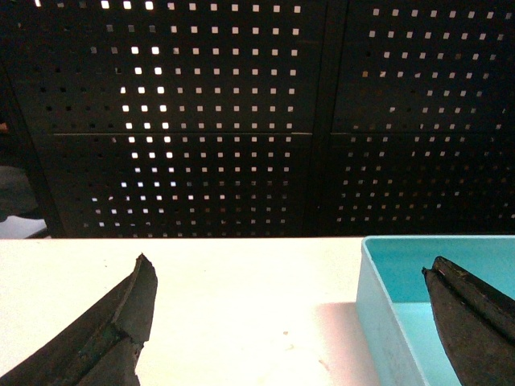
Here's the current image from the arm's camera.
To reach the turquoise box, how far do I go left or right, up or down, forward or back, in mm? 99 to the right, 155 down, 101 forward
